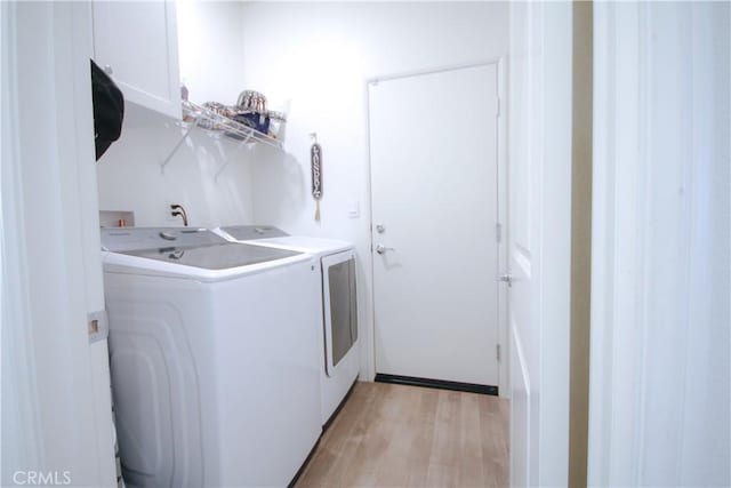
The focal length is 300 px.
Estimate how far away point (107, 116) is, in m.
0.89
